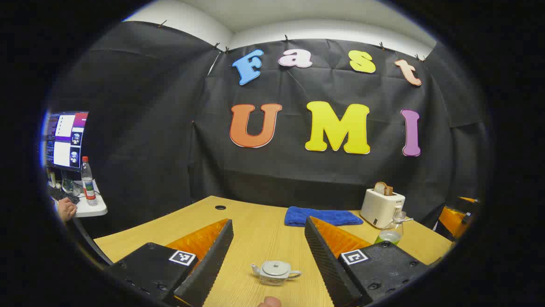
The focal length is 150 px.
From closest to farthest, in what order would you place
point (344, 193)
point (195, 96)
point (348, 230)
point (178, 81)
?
point (348, 230) < point (344, 193) < point (178, 81) < point (195, 96)

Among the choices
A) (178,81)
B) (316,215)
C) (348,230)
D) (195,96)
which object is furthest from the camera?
(195,96)

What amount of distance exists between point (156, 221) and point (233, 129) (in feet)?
2.173

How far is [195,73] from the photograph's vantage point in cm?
81.5

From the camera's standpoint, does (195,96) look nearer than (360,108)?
No

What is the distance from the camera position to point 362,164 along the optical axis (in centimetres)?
62.9

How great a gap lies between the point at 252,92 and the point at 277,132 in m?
0.351

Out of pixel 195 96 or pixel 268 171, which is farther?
pixel 195 96

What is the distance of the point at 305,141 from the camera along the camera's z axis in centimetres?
71.6

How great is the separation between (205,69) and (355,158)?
119.5 centimetres

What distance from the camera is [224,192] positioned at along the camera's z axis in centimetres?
80.6

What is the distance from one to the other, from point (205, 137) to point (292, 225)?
2.345ft

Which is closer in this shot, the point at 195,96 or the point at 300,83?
the point at 300,83

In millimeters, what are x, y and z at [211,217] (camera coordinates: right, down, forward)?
(-238, 283, 498)

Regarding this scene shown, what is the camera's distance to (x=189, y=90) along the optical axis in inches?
31.52

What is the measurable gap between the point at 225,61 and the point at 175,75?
42.1 centimetres

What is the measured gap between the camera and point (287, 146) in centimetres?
73.5

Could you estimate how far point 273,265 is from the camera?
0.199m

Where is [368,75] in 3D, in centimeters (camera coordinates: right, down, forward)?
(57.7, -54.1, 64.1)

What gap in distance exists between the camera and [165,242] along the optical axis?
261mm

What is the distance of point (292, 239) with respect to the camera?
398 millimetres

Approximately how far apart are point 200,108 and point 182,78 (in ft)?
0.914

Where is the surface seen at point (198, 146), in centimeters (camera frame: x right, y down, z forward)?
(-45.7, -5.2, 84.4)
